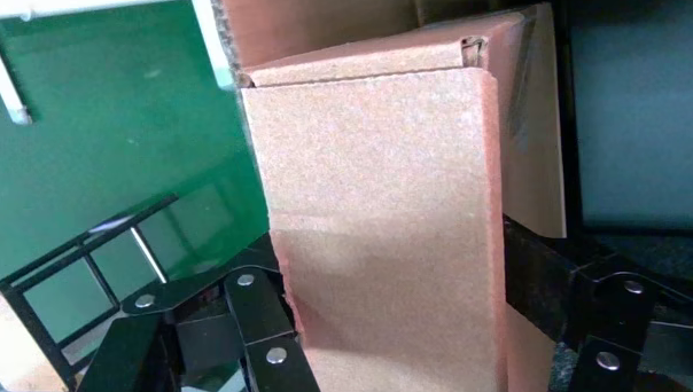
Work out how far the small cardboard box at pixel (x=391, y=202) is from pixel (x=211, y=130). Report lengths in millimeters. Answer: ~1594 millimeters
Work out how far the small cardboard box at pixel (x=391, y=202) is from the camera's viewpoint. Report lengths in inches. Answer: ~4.6 inches
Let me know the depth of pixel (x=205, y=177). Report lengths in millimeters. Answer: ~1748 millimeters
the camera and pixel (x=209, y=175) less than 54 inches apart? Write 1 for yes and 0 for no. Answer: 0
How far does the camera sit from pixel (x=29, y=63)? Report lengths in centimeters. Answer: ~186.1 centimeters
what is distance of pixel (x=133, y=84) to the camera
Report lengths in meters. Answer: ~1.687 meters
